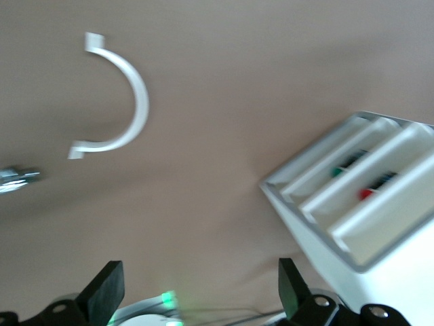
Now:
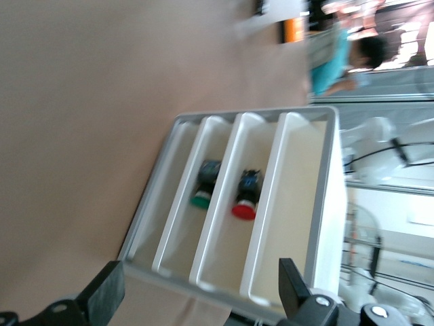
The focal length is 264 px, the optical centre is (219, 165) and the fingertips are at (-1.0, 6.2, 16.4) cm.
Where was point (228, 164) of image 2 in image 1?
[373, 157]
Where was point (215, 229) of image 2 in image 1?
[337, 193]
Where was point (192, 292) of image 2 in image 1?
[295, 215]
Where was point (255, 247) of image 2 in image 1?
[351, 215]
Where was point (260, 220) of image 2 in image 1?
[366, 202]
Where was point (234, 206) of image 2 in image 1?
[362, 191]
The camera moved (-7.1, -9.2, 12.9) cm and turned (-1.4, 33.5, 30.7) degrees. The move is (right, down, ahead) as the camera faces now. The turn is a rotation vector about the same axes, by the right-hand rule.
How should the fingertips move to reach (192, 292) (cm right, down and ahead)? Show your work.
Same point in image 1: (295, 215)
Lens distortion: small
Corrected for the turn = (295, 215) rotated by (1.4, -33.5, -30.7) degrees = (157, 204)
Disparity in y = 204 - 292 = -88 px
Pixels from centre = 204 - 165 = 39 px
Depth = (focal length · move down - pixels from centre · move ahead) / disparity = (264 · (-9.2) - 39 · 12.9) / (-88) = (-2428.8 - 503.1) / (-88) = -2931.9 / (-88) = 33.3 cm
Right of the camera = (x - centre x) · depth / focal length = (192 - 219) · 33.3 / 264 = -3.4 cm
Down from the camera = (y - centre y) · depth / focal length = (292 - 165) · 33.3 / 264 = 16.0 cm
From the fingertips = (right, down, depth) - fingertips = (-3.4, 16.0, 33.3) - (-1.0, 6.2, 16.4) = (-2.4, 9.8, 16.9) cm
If I closed now, would that point be between the fingertips? no
